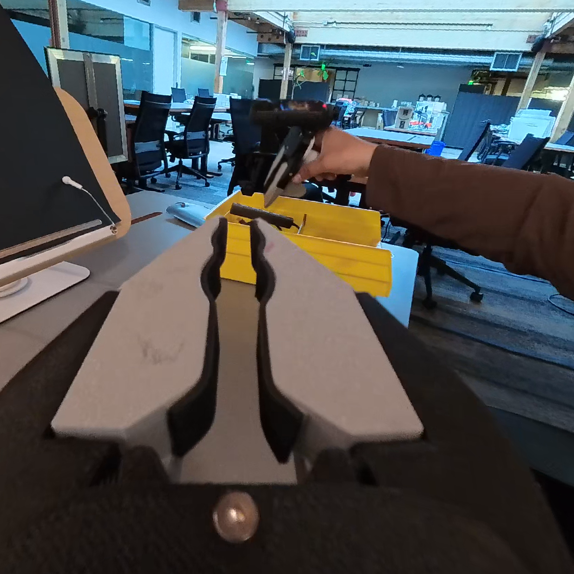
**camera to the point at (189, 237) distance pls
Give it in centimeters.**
The point at (189, 237) sits about 11.3 cm away.

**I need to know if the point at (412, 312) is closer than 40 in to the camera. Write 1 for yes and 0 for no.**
0

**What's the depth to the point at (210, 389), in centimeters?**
7.6 cm, roughly.

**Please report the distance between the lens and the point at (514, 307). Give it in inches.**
The camera is 98.6 in from the point at (514, 307).

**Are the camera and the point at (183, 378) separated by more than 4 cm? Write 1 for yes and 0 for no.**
1

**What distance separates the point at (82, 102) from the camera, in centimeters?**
Close to 91.3 cm.

